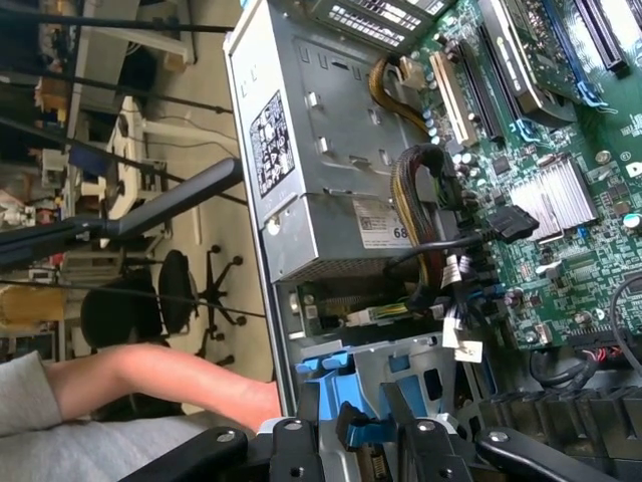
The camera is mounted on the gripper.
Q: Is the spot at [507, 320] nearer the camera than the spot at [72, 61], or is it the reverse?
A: the spot at [507, 320]
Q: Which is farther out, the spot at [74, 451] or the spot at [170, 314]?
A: the spot at [170, 314]
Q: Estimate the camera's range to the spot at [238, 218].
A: 287.5 cm
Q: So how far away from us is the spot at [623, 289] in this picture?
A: 24.0 cm
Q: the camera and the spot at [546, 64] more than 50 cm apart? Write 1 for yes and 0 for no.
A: 0
